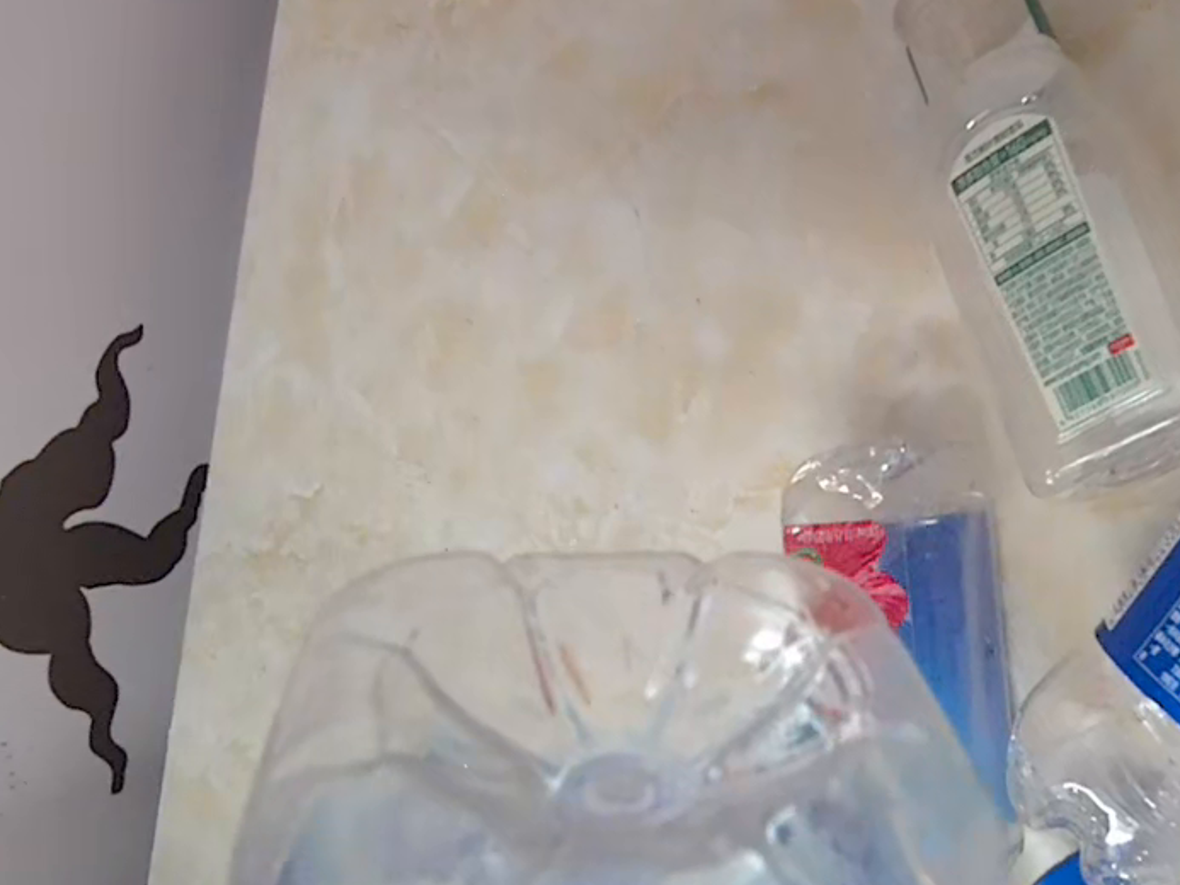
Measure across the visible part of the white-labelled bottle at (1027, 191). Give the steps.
Real span ≈ 5.5 cm
Opposite edges: (933, 223), (1145, 153)
Apparent span = √((1145 − 933)² + (223 − 153)²) = 223 px
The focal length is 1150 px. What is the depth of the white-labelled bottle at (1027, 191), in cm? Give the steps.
Depth = focal length × real span / apparent span = 1150 × 5.5 / 223 = 28.4 cm
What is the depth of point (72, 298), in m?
0.596
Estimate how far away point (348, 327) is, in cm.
54.0
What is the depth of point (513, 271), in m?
0.480
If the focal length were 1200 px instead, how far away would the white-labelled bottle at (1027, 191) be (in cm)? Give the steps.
Depth = focal length × real span / apparent span = 1200 × 5.5 / 223 = 29.6 cm
